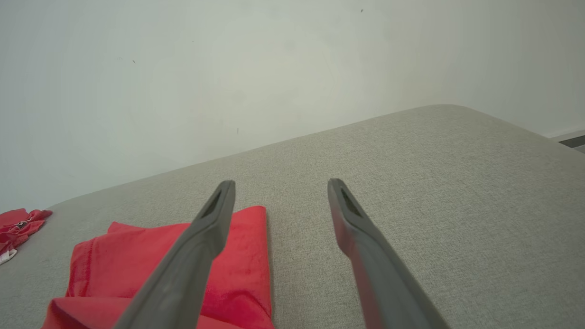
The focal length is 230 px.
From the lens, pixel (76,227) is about 368 mm away.
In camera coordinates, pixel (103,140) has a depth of 663 mm.
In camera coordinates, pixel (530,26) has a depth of 560 mm.
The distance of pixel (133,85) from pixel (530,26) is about 1012 mm.
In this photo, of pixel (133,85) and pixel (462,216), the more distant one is pixel (133,85).
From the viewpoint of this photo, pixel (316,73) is 604 mm away.
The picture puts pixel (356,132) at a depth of 431 mm.
